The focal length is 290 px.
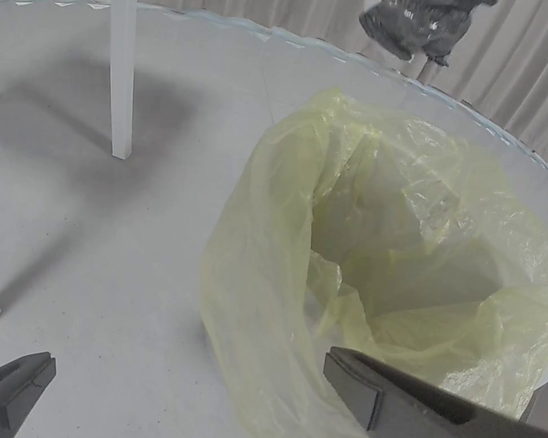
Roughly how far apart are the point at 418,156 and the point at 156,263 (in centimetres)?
33.1

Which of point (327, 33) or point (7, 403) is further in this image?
point (327, 33)

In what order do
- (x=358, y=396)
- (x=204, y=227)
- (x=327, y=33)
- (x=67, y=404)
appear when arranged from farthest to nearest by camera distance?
(x=327, y=33)
(x=204, y=227)
(x=67, y=404)
(x=358, y=396)

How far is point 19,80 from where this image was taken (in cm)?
47.9

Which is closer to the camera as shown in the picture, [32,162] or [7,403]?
[7,403]

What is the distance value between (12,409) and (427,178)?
12.87 inches

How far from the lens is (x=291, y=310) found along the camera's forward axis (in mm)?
125

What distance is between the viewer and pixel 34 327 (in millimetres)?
250

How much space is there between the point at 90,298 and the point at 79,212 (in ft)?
0.455

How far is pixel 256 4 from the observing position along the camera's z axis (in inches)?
44.26

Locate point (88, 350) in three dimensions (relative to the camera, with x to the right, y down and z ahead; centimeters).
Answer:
(-19.9, 15.3, 26.7)

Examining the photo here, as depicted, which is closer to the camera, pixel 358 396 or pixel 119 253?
pixel 358 396

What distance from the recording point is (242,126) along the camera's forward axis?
2.102ft

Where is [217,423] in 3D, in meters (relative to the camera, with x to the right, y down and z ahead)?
(-0.049, 0.227, 0.283)

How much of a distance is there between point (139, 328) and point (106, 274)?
8.5 cm

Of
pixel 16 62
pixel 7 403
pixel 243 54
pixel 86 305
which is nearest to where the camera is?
pixel 7 403

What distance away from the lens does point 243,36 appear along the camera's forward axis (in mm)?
1078

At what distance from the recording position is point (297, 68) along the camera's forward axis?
39.97 inches

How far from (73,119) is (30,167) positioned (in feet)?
0.499

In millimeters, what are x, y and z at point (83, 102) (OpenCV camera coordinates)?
(-392, -257, 508)

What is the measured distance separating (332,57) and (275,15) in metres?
0.315

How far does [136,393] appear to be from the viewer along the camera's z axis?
0.265 metres

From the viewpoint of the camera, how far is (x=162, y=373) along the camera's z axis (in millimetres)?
291
